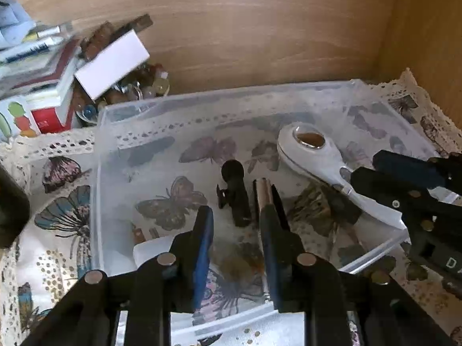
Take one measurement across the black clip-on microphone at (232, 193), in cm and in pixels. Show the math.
Real span ≈ 2.3 cm
Edge pixels: (217, 196), (246, 191)
Span in the image = sqrt((246 - 217)^2 + (196 - 191)^2) = 29 px
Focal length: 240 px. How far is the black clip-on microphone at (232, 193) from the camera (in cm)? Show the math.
Depth = focal length * real span / span in the image = 240 * 2.3 / 29 = 19.0 cm
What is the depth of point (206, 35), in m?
0.281
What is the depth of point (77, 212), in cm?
16.4
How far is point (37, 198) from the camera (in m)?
0.169
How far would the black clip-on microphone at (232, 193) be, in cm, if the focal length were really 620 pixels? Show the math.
Depth = focal length * real span / span in the image = 620 * 2.3 / 29 = 49.2 cm
